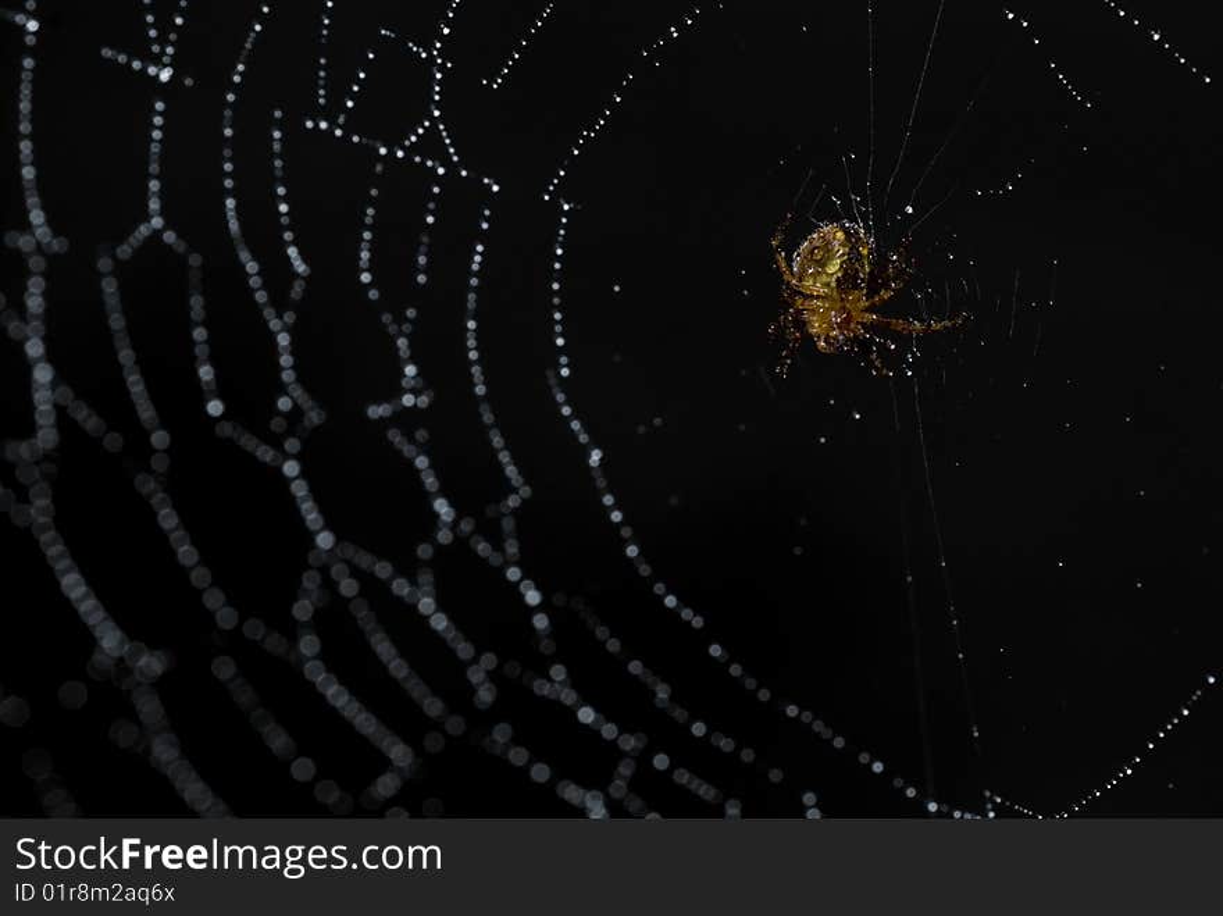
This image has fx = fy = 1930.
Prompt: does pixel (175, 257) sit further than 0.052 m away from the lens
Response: Yep

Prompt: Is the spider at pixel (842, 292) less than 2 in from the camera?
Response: Nope

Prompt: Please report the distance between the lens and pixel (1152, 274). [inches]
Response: 5.0 in

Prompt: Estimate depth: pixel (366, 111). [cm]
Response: 11.3 cm

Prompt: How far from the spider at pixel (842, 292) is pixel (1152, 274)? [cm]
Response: 2.1 cm

